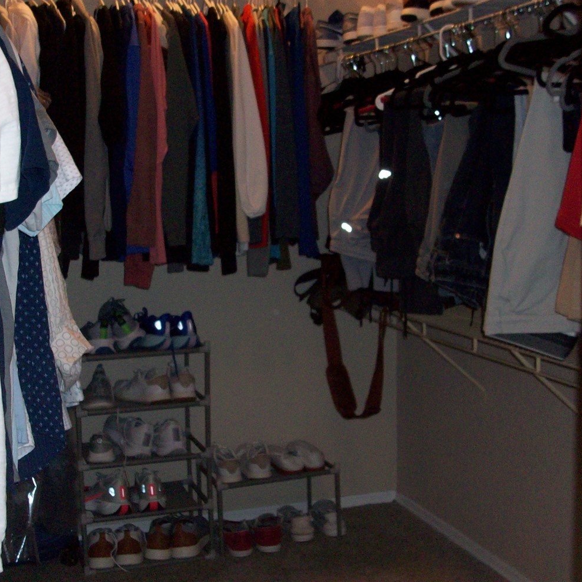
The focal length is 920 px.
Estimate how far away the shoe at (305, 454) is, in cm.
352.0
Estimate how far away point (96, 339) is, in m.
3.169
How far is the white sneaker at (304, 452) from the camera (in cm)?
352.0
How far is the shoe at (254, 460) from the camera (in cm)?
344.2
